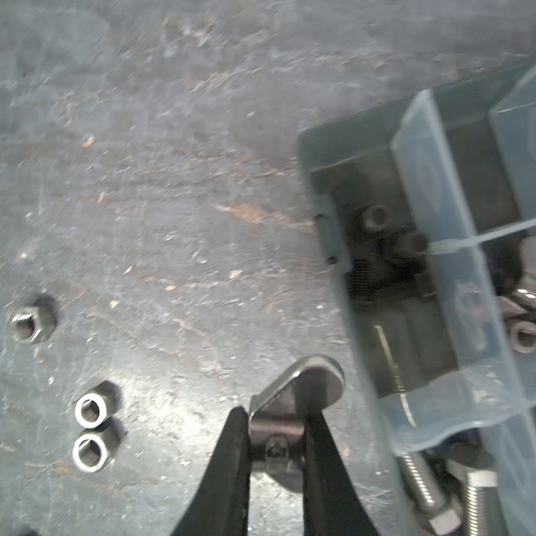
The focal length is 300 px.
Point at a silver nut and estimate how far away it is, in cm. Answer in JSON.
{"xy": [32, 320], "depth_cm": 21.5}
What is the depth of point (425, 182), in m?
0.165
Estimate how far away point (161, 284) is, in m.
0.211
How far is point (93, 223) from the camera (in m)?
0.217
